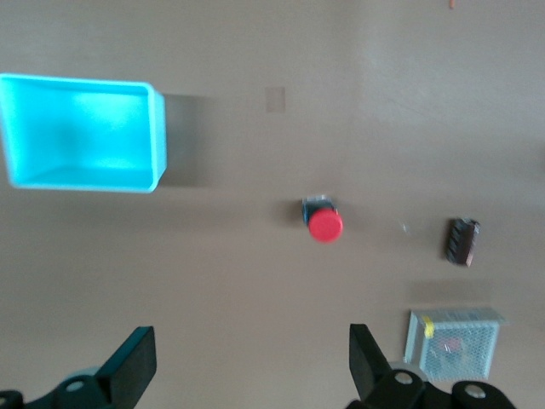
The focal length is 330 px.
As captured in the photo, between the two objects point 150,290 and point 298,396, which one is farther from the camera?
point 298,396

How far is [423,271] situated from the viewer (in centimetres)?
47.8

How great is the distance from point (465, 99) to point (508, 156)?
0.336 ft

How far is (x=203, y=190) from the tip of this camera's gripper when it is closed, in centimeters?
28.4

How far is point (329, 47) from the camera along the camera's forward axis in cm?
38.4

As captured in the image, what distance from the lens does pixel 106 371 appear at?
114 millimetres

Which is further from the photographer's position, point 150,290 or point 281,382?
point 281,382

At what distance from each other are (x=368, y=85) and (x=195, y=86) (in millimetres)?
207

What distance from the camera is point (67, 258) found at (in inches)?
17.18

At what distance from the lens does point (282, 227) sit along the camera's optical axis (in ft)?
1.458

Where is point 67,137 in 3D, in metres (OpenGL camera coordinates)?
(-0.249, 0.085, -0.392)

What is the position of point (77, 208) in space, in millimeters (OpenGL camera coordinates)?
(-252, 0, -419)

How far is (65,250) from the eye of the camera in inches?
17.04

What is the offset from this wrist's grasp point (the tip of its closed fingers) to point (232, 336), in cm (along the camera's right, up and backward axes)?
(-5.2, -12.9, -32.4)

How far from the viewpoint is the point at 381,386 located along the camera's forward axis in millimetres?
102

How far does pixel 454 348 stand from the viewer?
478 mm

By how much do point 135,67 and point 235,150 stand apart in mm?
147

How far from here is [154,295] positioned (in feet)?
1.510

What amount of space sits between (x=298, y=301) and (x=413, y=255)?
0.177 metres

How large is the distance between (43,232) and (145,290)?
0.493 ft

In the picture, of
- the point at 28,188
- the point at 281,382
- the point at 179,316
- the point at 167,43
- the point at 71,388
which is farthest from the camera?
the point at 281,382

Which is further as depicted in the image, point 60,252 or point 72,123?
point 60,252

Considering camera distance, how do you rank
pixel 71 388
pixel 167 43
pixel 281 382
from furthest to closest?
pixel 281 382 → pixel 167 43 → pixel 71 388

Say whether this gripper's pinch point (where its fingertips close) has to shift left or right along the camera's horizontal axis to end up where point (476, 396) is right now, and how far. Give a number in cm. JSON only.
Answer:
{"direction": "right", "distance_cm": 6.8}

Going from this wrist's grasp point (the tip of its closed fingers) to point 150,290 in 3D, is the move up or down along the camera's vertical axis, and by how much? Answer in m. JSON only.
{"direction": "down", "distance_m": 0.053}

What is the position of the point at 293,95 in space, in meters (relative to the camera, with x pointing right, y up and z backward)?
(0.022, 0.135, -0.397)

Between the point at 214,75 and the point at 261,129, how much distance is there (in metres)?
0.083
